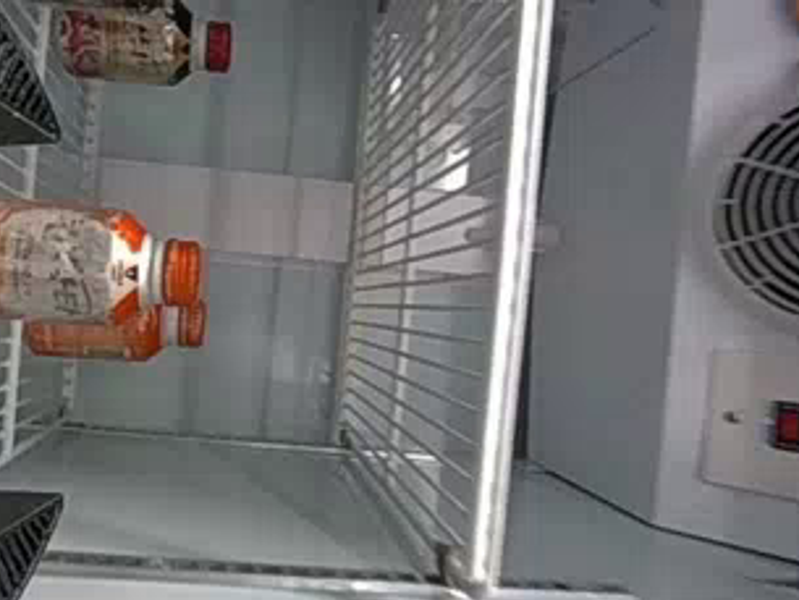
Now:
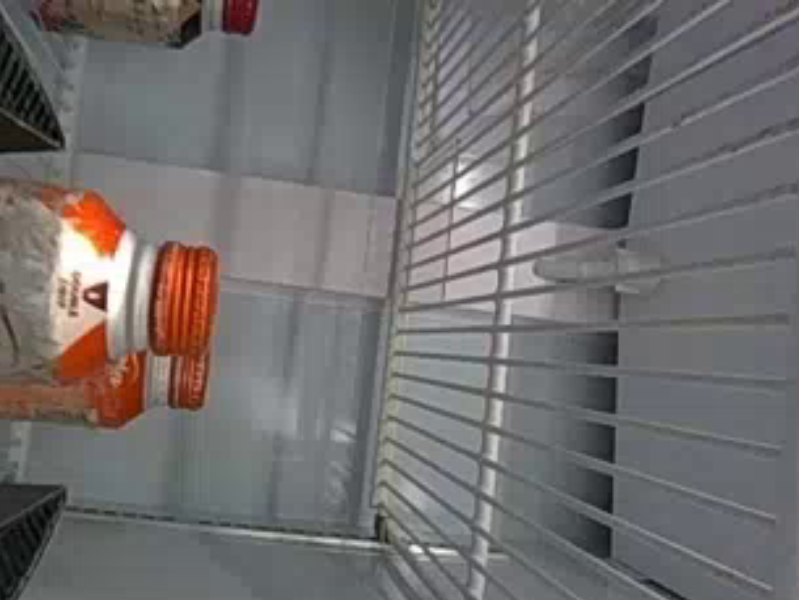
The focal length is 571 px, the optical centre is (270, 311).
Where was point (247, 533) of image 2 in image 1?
[243, 442]
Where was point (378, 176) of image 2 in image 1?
[337, 165]
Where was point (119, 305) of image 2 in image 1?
[144, 278]
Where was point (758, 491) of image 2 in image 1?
[609, 395]
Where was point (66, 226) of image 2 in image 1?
[113, 235]
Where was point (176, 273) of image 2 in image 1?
[176, 258]
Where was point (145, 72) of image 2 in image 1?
[151, 89]
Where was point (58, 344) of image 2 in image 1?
[112, 301]
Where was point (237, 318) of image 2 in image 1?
[231, 282]
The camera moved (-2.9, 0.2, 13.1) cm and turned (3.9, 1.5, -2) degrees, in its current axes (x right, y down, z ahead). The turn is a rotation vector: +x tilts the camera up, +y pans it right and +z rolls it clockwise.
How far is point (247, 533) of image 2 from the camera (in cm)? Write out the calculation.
In image 1: (243, 442)
Lens distortion: small
Corrected for the turn = (243, 442) rotated by (-3.9, -1.5, 2) degrees = (222, 483)
Parallax in y = 483 - 533 = -50 px
Pixels from centre = 483 - 311 = 172 px
Depth = (focal length * move down - pixels from centre * move ahead) / parallax = (571 * 0.2 - 172 * 13.1) / (-50) = (114.2 - 2253.2) / (-50) = -2139 / (-50) = 42.8 cm
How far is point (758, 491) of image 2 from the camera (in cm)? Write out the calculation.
In image 1: (609, 395)
Lens distortion: small
Corrected for the turn = (609, 395) rotated by (-3.9, -1.5, 2) degrees = (590, 445)
Parallax in x = 590 - 758 = -168 px
Pixels from centre = 590 - 270 = 320 px
Depth = (focal length * move right - pixels from centre * move ahead) / parallax = (571 * (-2.9) - 320 * 13.1) / (-168) = (-1655.9 - 4192) / (-168) = -5847.9 / (-168) = 34.8 cm
